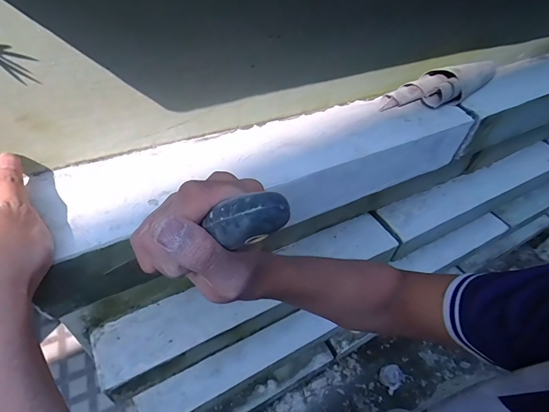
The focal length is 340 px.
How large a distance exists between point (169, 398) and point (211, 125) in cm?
58.7

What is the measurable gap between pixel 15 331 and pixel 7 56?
0.18 m

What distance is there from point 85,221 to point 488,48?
0.54 metres

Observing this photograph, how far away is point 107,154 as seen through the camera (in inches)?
12.58

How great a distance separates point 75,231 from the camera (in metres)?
0.27

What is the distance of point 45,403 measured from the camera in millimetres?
198

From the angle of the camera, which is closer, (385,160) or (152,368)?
(385,160)

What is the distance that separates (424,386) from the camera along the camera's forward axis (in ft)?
4.73

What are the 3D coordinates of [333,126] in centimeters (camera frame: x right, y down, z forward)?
(6.9, -9.3, 39.9)

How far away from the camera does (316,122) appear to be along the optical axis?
40.5cm

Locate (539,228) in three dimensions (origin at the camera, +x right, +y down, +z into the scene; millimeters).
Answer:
(1089, 92, 1401)

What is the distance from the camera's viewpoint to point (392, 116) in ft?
1.38

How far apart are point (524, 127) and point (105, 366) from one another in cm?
72.6

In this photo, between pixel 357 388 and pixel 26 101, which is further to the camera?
pixel 357 388

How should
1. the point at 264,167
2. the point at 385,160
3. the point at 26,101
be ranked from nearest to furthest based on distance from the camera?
the point at 26,101 → the point at 264,167 → the point at 385,160

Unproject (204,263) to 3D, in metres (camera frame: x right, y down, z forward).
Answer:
(-0.035, 0.029, 0.172)

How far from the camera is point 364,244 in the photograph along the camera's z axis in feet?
2.09

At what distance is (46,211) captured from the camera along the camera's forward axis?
27.7 centimetres

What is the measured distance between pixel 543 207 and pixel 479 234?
24.5 centimetres

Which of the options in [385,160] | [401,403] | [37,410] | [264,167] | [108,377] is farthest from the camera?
[401,403]

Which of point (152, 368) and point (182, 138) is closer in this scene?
point (182, 138)

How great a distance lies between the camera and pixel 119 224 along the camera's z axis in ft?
0.91

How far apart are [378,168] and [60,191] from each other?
329 millimetres
